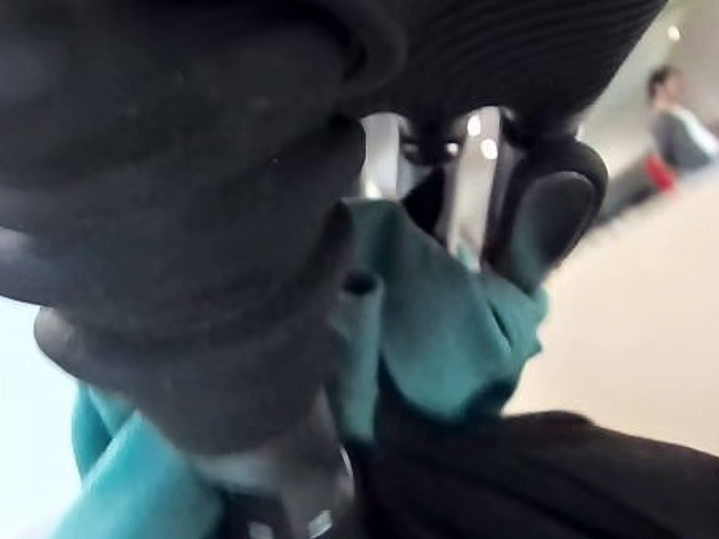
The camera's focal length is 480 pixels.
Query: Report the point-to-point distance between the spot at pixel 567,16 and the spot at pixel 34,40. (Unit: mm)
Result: About 61 millimetres.
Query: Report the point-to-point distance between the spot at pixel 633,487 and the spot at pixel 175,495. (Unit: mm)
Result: About 76 millimetres.
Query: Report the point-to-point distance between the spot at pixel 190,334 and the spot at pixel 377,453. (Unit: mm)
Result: About 47 millimetres.
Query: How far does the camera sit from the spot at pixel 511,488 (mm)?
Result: The spot at pixel 511,488 sits about 85 millimetres away.
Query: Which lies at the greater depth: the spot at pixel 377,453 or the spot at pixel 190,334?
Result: I'd go with the spot at pixel 377,453.
